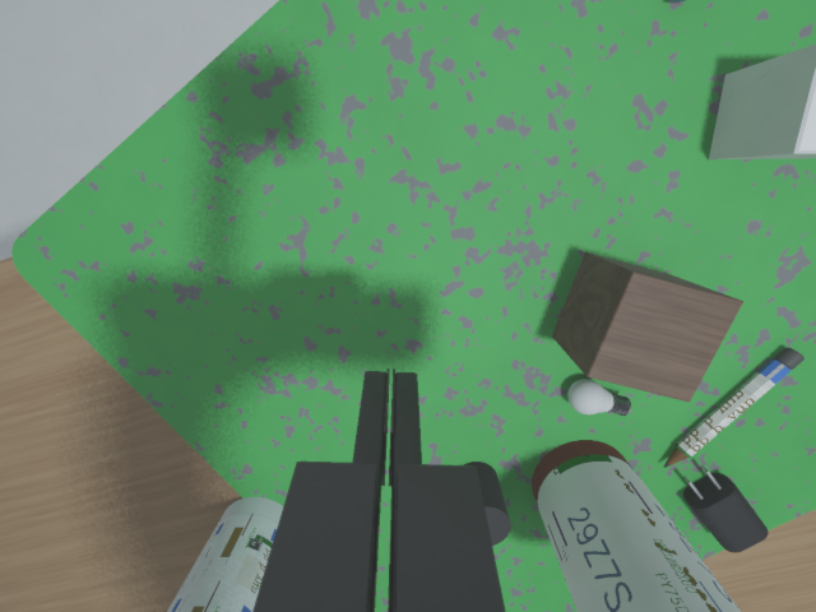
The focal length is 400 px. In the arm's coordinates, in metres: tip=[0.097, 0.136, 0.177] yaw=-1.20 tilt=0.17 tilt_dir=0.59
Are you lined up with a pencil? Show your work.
Pencil: pixel (736, 404)
Spot straight below the gripper: (402, 294)
Offset right in the picture ≈ 0.208 m
Offset up in the picture ≈ -0.055 m
Picture right, in the arm's axes = (cos(yaw), sin(yaw)) = (cos(-1.20), sin(-1.20)) = (0.362, -0.932)
Picture up, in the arm's axes = (-sin(yaw), cos(yaw)) = (0.932, 0.362)
Move = offset right × picture right + offset up × picture up = 0.208 × (0.362, -0.932) + (-0.055) × (0.932, 0.362) = (0.024, -0.214) m
Goal = tip + move = (0.097, 0.136) + (0.024, -0.214) = (0.121, -0.078) m
Distance to move = √(0.024² + (-0.214)²) = 0.215 m
Lined up (within 0.02 m)? 0.215 ≥ 0.02, so no
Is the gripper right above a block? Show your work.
Block: pixel (643, 327)
Spot straight below the gripper: (402, 294)
Offset right in the picture ≈ 0.113 m
Offset up in the picture ≈ 0.006 m, after correcting for the viewing angle (in raw pixels, the point is below the landing spot)
Picture right, in the arm's axes = (cos(yaw), sin(yaw)) = (cos(-1.20), sin(-1.20)) = (0.362, -0.932)
Picture up, in the arm's axes = (-sin(yaw), cos(yaw)) = (0.932, 0.362)
Move = offset right × picture right + offset up × picture up = 0.113 × (0.362, -0.932) + 0.006 × (0.932, 0.362) = (0.046, -0.103) m
Goal = tip + move = (0.097, 0.136) + (0.046, -0.103) = (0.143, 0.033) m
Distance to move = √(0.046² + (-0.103)²) = 0.113 m
Lined up (within 0.02 m)? 0.113 ≥ 0.02, so no
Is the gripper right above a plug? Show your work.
Plug: pixel (724, 511)
Spot straight below the gripper: (402, 294)
Offset right in the picture ≈ 0.212 m
Offset up in the picture ≈ -0.125 m
Picture right, in the arm's axes = (cos(yaw), sin(yaw)) = (cos(-1.20), sin(-1.20)) = (0.362, -0.932)
Picture up, in the arm's axes = (-sin(yaw), cos(yaw)) = (0.932, 0.362)
Move = offset right × picture right + offset up × picture up = 0.212 × (0.362, -0.932) + (-0.125) × (0.932, 0.362) = (-0.040, -0.243) m
Goal = tip + move = (0.097, 0.136) + (-0.040, -0.243) = (0.057, -0.107) m
Distance to move = √((-0.040)² + (-0.243)²) = 0.246 m
Lined up (within 0.02 m)? 0.246 ≥ 0.02, so no
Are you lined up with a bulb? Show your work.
Bulb: pixel (597, 399)
Spot straight below the gripper: (402, 294)
Offset right in the picture ≈ 0.117 m
Offset up in the picture ≈ -0.051 m
Picture right, in the arm's axes = (cos(yaw), sin(yaw)) = (cos(-1.20), sin(-1.20)) = (0.362, -0.932)
Picture up, in the arm's axes = (-sin(yaw), cos(yaw)) = (0.932, 0.362)
Move = offset right × picture right + offset up × picture up = 0.117 × (0.362, -0.932) + (-0.051) × (0.932, 0.362) = (-0.005, -0.128) m
Goal = tip + move = (0.097, 0.136) + (-0.005, -0.128) = (0.092, 0.008) m
Distance to move = √((-0.005)² + (-0.128)²) = 0.128 m
Lined up (within 0.02 m)? 0.128 ≥ 0.02, so no
